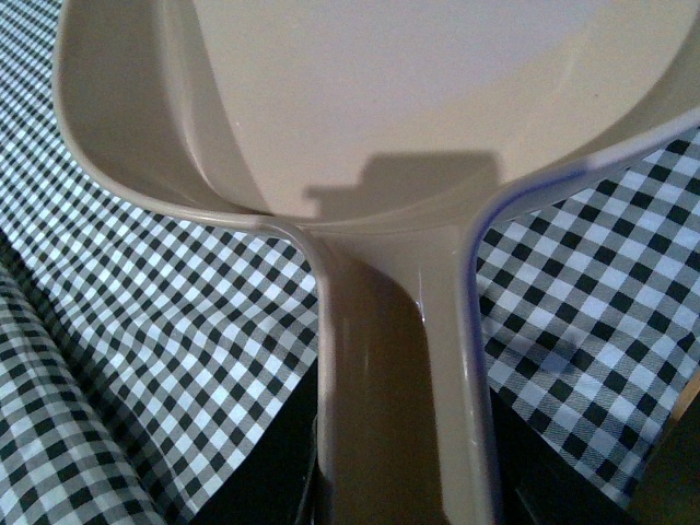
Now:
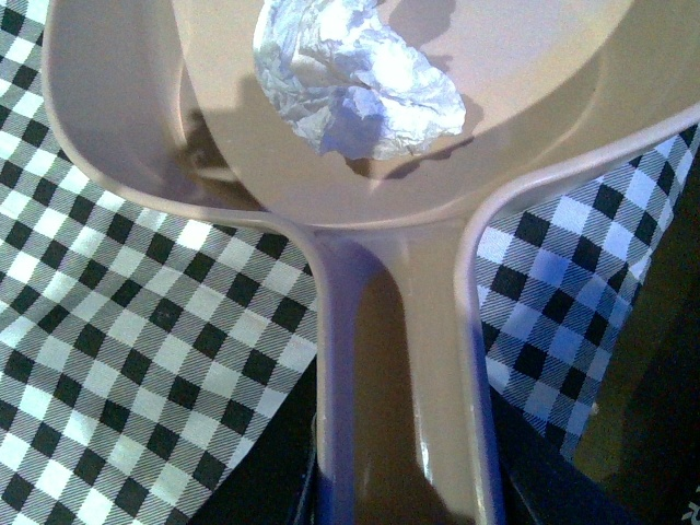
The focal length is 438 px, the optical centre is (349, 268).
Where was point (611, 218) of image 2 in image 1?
[680, 302]
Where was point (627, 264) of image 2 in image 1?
[692, 333]
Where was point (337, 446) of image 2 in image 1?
on the gripper
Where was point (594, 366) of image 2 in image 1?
[664, 398]
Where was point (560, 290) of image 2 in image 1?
[639, 341]
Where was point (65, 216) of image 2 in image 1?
hidden
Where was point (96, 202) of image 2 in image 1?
hidden
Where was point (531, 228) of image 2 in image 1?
[622, 300]
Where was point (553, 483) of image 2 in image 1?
on the gripper
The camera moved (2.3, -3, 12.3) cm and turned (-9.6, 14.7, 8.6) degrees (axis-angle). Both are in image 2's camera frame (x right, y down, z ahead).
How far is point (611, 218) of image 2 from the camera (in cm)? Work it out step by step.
In image 1: (680, 302)
Lens distortion: small
With the camera's turn undone = (680, 302) rotated by (9.6, -14.7, -8.6) degrees = (528, 193)
Parallax in x = 528 - 611 = -83 px
Pixels from centre = 528 - 349 = 179 px
Depth = (focal length * move right - pixels from centre * move ahead) / parallax = (438 * 2.3 - 179 * 12.3) / (-83) = (1007.4 - 2201.7) / (-83) = -1194.3 / (-83) = 14.4 cm
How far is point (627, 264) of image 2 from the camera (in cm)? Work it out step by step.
In image 1: (692, 333)
Lens distortion: small
With the camera's turn undone = (692, 333) rotated by (9.6, -14.7, -8.6) degrees = (538, 218)
Parallax in x = 538 - 627 = -89 px
Pixels from centre = 538 - 349 = 189 px
Depth = (focal length * move right - pixels from centre * move ahead) / parallax = (438 * 2.3 - 189 * 12.3) / (-89) = (1007.4 - 2324.7) / (-89) = -1317.3 / (-89) = 14.8 cm
